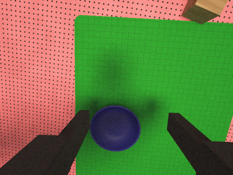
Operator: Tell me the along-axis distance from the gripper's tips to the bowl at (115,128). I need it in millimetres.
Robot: About 90 mm.
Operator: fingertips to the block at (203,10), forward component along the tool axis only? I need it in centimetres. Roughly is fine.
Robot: About 6 cm.
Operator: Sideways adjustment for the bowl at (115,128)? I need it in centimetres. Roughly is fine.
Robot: Left: 2 cm.
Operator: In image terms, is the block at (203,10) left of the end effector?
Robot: No.
